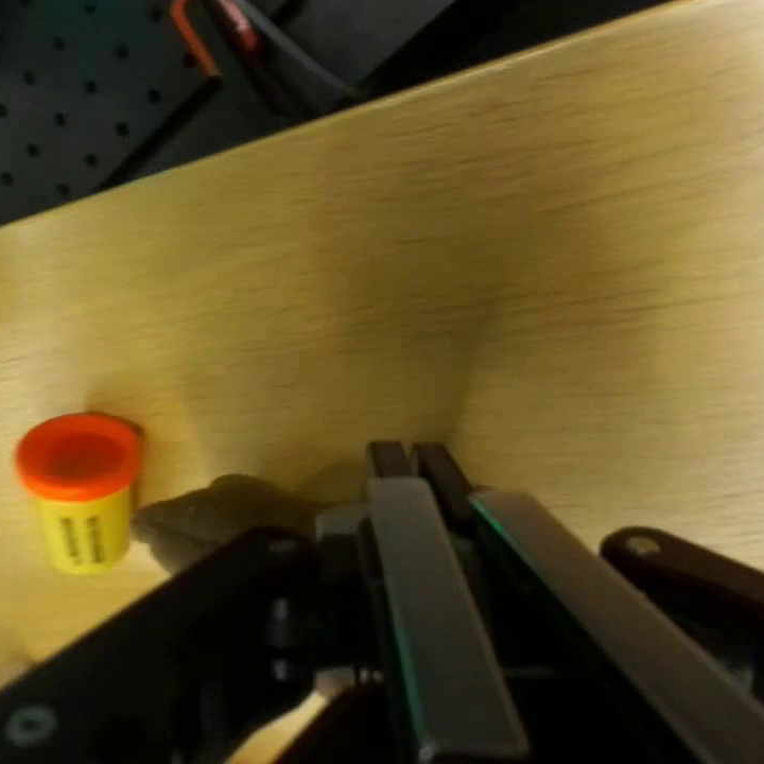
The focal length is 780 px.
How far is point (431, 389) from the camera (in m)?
0.274
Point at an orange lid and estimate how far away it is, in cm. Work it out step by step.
Pixel: (79, 454)
Endpoints: (15, 457), (140, 457)
Apparent size = 140 - 15 = 125 px
Physical size ≈ 4.8 cm
Depth = focal length * physical size / apparent size = 780 * 4.8 / 125 = 30.0 cm
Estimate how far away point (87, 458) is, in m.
0.307
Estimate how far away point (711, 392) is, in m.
0.240
